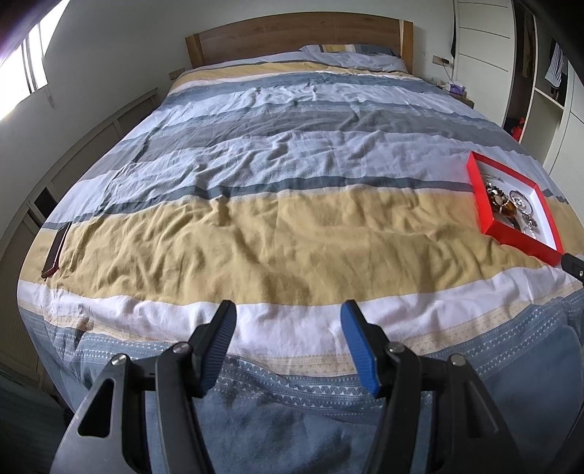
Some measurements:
How far is the spot at pixel (204, 306) located from the spot at pixel (449, 306) (m)? Answer in a sentence.
=> Measured in 3D, the distance from the spot at pixel (204, 306) to the spot at pixel (449, 306) is 0.253 metres.
How far into the scene is the spot at pixel (311, 150), counting from the camera (m)? Answer in a sentence.
=> The distance from the camera to the spot at pixel (311, 150) comes out to 0.379 metres.
How far does the spot at pixel (114, 200) lie from the point of view of this shot (m)? Answer in a sentence.
=> Relative to the camera, the spot at pixel (114, 200) sits at a depth of 0.362 metres.
how far away is the spot at pixel (166, 124) from the spot at pixel (303, 227)
Report lengths in m. Answer in a sentence.
=> The distance of the spot at pixel (303, 227) from the spot at pixel (166, 124) is about 0.725 metres.
